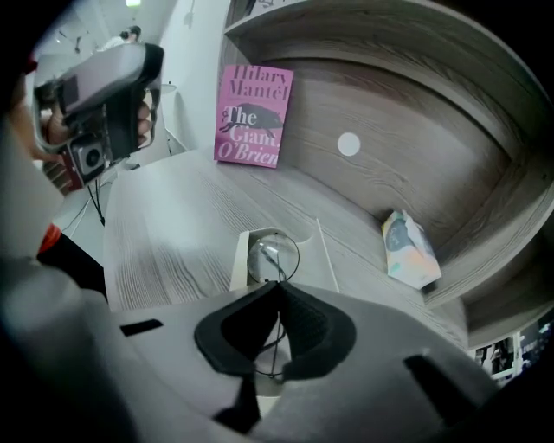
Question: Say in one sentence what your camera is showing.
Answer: My gripper is over a pale wood-grain surface with a pair of thin-framed glasses between its jaws, a pink book standing behind, and someone's hand holding a device on the left.

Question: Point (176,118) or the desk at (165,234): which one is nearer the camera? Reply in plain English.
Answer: The desk at (165,234) is in front.

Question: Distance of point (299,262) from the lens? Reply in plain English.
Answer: That's 0.164 metres.

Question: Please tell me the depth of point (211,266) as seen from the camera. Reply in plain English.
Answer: It's 0.139 metres away.

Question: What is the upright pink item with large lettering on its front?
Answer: A book by Hilary Mantel

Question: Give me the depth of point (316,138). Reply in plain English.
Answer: Its depth is about 0.278 metres.

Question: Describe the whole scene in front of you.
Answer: A grey wood-grain surface with a curved back panel and a shelf above fills most of the view, with a pink book standing on the left and a small pale, multicoloured item leaning on the right. In the foreground, dark gripper jaws are around thin-framed glasses, which are by a pale, flat-sided object. On the left, a person's hand holds a grey and black device with a camera-like lens, and a bright room is visible behind.

